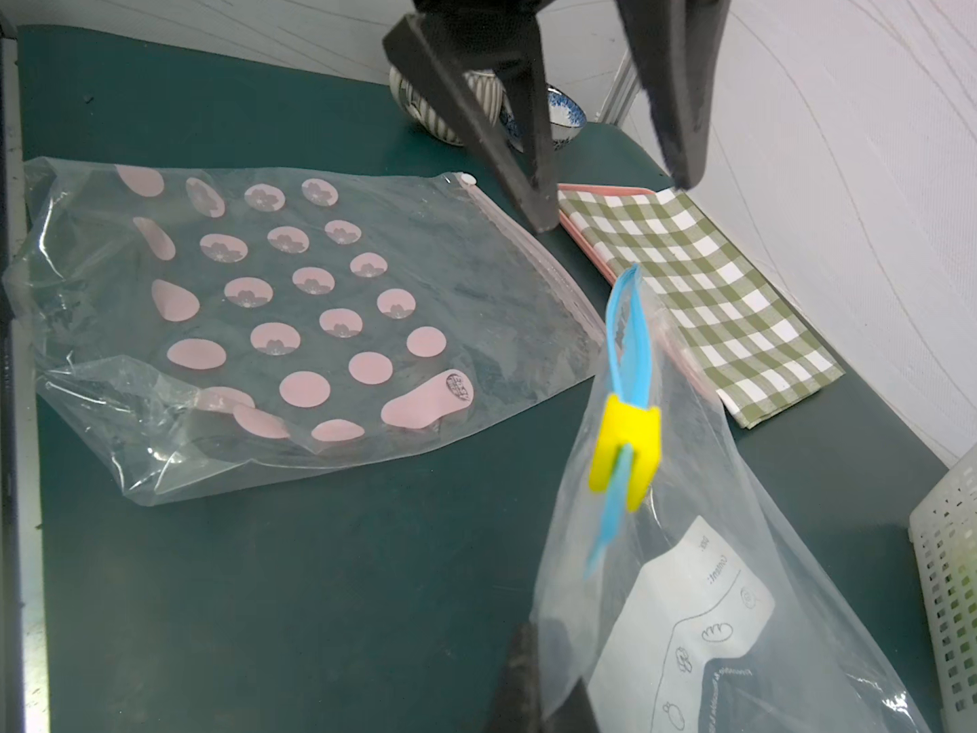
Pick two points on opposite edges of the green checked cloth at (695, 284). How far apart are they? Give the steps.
True span ≈ 32.0 cm
Endpoints: (619, 195), (796, 402)
Span in the image = √((796 - 619)² + (402 - 195)²) = 272 px
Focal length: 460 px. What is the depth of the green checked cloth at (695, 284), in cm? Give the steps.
Distance from the camera = focal length · true span / span in the image = 460 · 32.0 / 272 = 54.1 cm
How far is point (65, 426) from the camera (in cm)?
21.0
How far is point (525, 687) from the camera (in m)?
0.08
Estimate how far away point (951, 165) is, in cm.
49.2
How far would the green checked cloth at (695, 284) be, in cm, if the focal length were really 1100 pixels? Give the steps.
Distance from the camera = focal length · true span / span in the image = 1100 · 32.0 / 272 = 129.4 cm
